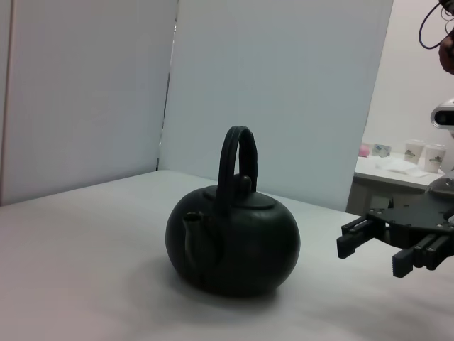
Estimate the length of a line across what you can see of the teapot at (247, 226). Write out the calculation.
True size ≈ 11.7 cm
Edges: (196, 190), (296, 261)
Size in the image = sqrt((296 - 196)^2 + (261 - 190)^2) = 123 px
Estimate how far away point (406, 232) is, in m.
0.370
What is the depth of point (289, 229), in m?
0.400
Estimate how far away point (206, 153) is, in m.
0.900
